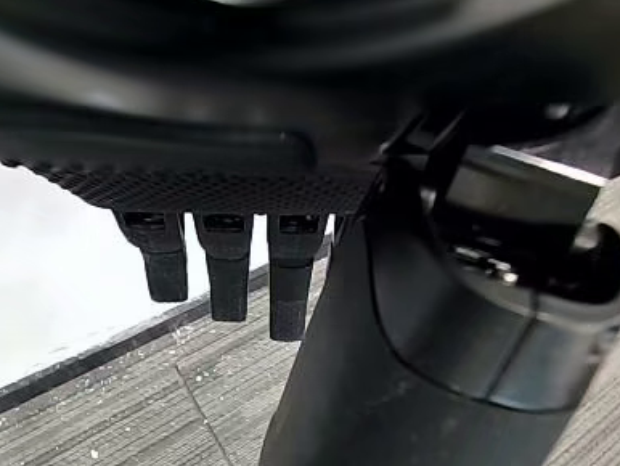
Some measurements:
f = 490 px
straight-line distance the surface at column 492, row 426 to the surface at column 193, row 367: 0.585 m
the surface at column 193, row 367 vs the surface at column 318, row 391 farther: the surface at column 193, row 367
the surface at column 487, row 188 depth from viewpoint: 0.059 m
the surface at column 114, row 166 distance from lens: 0.069 m
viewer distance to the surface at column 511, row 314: 0.055 m
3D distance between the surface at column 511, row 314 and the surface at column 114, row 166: 0.054 m
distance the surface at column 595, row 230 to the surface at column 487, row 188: 0.016 m
